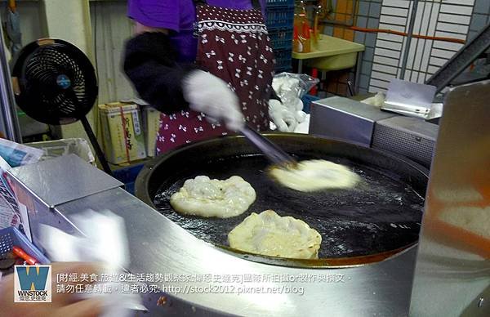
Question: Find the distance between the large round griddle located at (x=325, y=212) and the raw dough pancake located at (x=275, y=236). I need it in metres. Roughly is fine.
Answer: 0.2 m.

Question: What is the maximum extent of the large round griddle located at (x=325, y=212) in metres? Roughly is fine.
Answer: 0.6 m.

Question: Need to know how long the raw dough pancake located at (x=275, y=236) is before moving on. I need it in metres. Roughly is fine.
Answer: 0.2 m.

